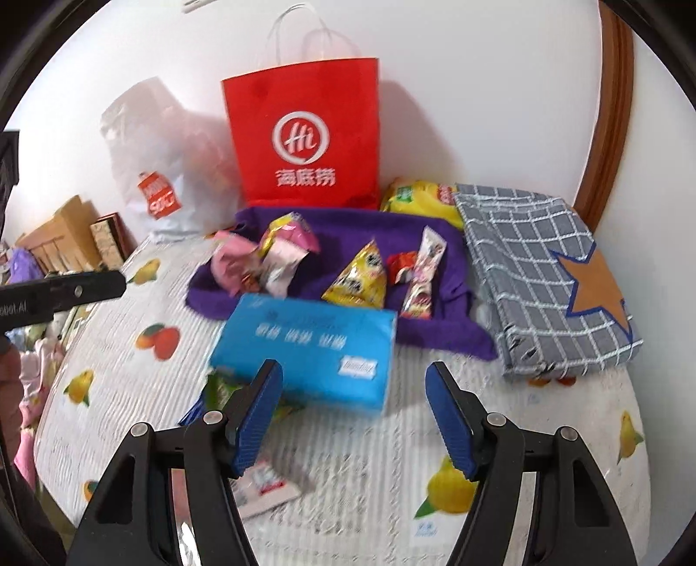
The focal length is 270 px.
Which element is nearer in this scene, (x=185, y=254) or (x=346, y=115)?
(x=346, y=115)

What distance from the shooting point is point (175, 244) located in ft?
1.416

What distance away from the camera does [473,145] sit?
404mm

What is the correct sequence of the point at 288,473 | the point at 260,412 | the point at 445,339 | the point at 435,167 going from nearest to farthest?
the point at 260,412 < the point at 288,473 < the point at 445,339 < the point at 435,167

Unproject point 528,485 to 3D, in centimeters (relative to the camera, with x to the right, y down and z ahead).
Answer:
(16.0, 17.2, 16.0)

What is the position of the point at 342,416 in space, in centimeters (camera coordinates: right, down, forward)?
(-1.0, 10.9, 22.7)

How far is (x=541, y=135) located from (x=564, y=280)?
29.6cm

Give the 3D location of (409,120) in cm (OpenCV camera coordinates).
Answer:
(9.8, -30.8, 39.3)

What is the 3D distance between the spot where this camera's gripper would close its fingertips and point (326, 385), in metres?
0.072

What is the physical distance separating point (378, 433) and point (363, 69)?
1.325 feet

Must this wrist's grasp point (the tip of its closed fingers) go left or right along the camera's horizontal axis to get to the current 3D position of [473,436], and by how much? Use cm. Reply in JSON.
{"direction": "right", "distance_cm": 3.5}

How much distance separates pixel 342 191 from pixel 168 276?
0.316 metres

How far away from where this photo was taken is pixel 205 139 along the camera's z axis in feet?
1.172

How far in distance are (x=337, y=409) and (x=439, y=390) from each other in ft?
0.501

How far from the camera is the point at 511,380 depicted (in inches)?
9.38

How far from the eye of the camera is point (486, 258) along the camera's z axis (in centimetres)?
29.3

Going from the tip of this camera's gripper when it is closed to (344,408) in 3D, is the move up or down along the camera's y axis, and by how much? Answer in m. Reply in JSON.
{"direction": "down", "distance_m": 0.056}

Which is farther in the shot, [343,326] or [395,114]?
[395,114]

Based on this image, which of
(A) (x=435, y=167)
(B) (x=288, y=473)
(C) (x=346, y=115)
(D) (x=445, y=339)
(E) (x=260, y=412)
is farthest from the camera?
(A) (x=435, y=167)

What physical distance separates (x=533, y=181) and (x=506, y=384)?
0.433m

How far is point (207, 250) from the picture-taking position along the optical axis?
410 mm

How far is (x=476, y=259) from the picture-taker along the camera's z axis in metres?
0.335

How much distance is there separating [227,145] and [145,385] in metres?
0.437

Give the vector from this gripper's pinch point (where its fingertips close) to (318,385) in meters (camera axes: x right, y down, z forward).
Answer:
(-0.027, 0.030, 0.063)

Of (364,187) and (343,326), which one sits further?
(364,187)

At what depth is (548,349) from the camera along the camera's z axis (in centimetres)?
22.4

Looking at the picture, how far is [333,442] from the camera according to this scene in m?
0.210
